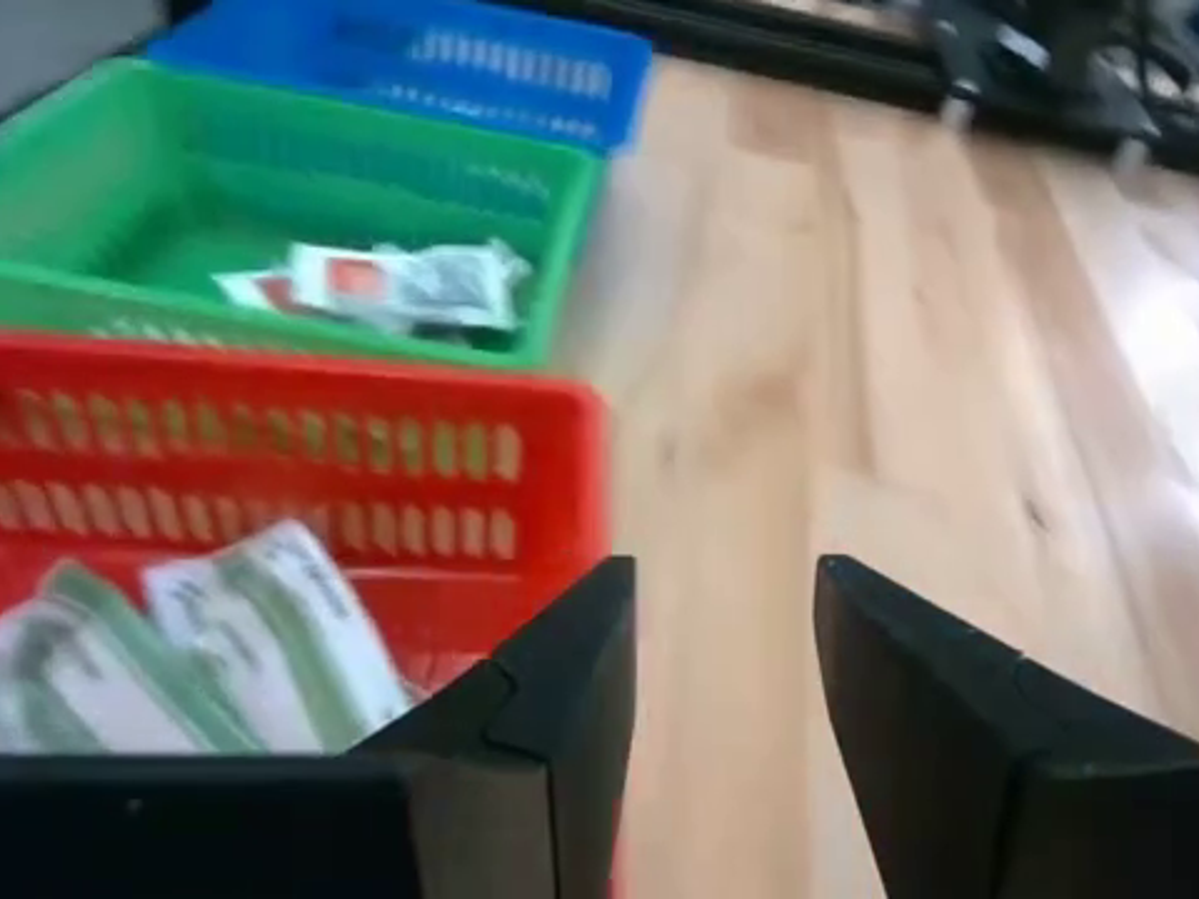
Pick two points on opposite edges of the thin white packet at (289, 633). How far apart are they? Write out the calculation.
True size ≈ 3.2 cm
Endpoints: (215, 677), (355, 596)
Size in pixels = √((355 − 215)² + (677 − 596)²) = 162 px
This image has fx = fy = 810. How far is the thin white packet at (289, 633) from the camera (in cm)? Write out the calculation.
Distance from the camera = focal length × true size / size in pixels = 810 × 3.2 / 162 = 16.0 cm
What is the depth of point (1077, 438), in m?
0.285
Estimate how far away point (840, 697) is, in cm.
9.4
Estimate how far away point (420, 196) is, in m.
0.265
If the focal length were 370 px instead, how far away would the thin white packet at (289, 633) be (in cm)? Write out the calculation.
Distance from the camera = focal length × true size / size in pixels = 370 × 3.2 / 162 = 7.3 cm
